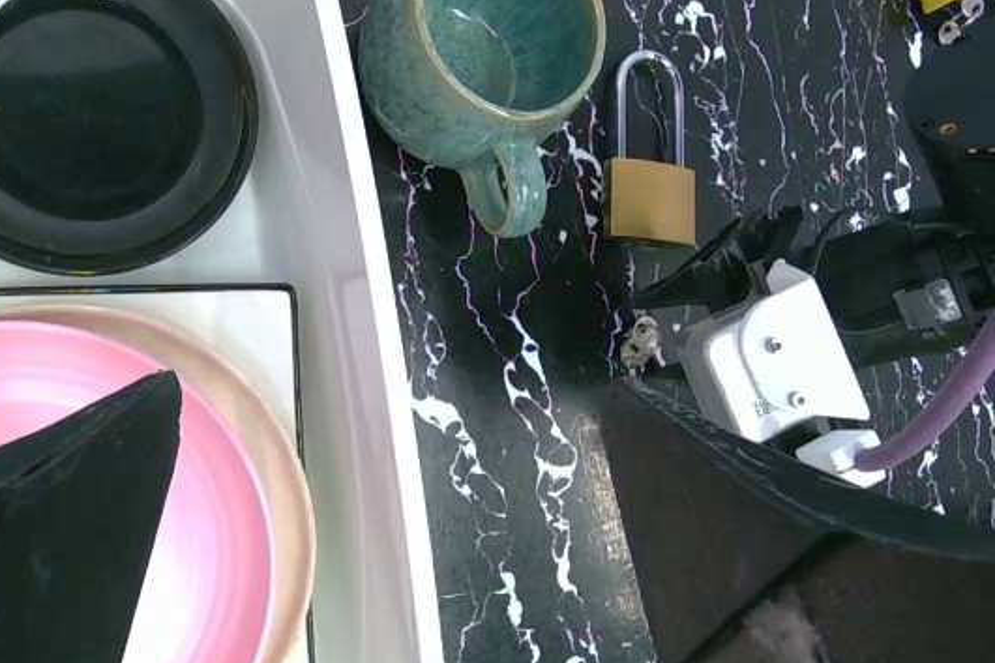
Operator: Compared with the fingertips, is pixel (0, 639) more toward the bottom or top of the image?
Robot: bottom
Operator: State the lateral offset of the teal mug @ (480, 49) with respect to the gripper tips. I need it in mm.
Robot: right by 44
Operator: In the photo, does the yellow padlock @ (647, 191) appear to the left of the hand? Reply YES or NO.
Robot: NO
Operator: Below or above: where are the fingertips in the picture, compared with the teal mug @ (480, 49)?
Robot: below
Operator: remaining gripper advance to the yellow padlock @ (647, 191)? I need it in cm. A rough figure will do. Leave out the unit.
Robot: 23
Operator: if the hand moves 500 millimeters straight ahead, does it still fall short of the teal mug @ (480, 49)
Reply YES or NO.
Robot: NO
